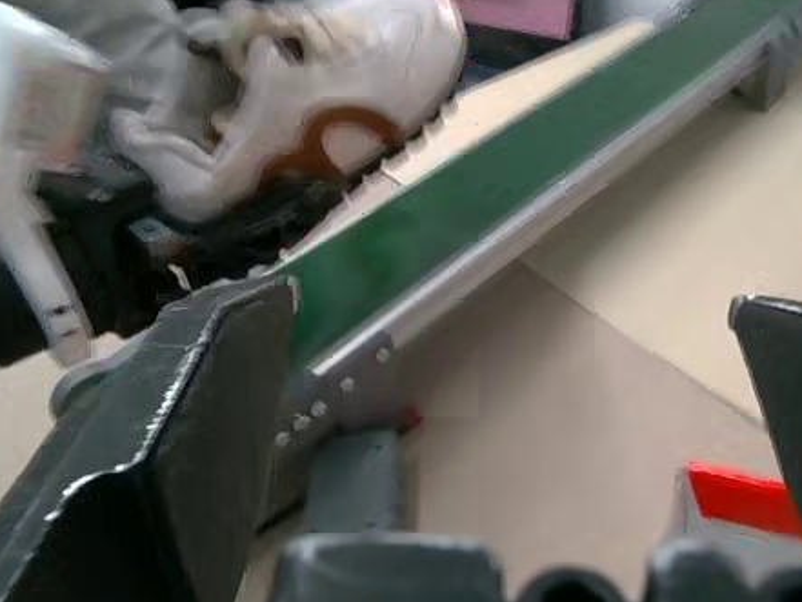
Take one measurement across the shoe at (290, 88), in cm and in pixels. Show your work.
Real span ≈ 6.4 cm
Opposite edges: (267, 9), (316, 175)
Span in pixels = sqrt((316 - 267)^2 + (175 - 9)^2) = 173 px
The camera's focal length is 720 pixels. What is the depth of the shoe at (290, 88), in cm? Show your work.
Distance from the camera = focal length * real span / span in pixels = 720 * 6.4 / 173 = 26.6 cm
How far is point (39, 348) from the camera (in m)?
0.234
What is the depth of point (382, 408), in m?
0.352
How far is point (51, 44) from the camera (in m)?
0.199
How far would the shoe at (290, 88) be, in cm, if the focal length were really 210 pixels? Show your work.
Distance from the camera = focal length * real span / span in pixels = 210 * 6.4 / 173 = 7.8 cm
